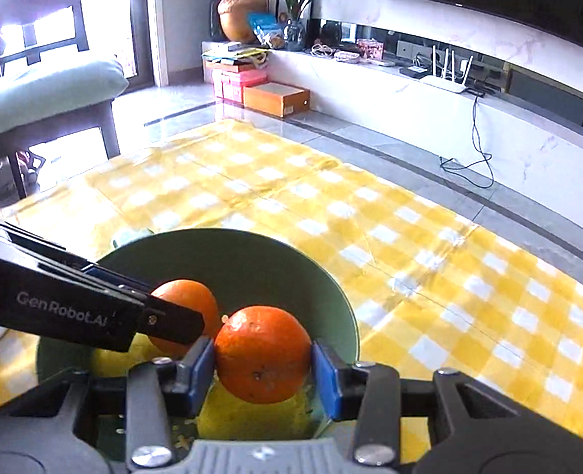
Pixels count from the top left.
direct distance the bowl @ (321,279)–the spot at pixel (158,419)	19.2 cm
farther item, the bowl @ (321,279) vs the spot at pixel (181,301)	The bowl @ (321,279)
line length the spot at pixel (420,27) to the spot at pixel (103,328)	194.7 cm
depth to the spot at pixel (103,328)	11.8 cm
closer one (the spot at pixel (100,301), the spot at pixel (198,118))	The spot at pixel (100,301)
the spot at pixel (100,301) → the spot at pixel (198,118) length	195.2 cm
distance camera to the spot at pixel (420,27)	158.9 cm
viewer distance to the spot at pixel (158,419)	6.6 cm
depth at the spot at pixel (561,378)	26.6 cm
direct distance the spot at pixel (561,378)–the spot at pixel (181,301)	32.8 cm
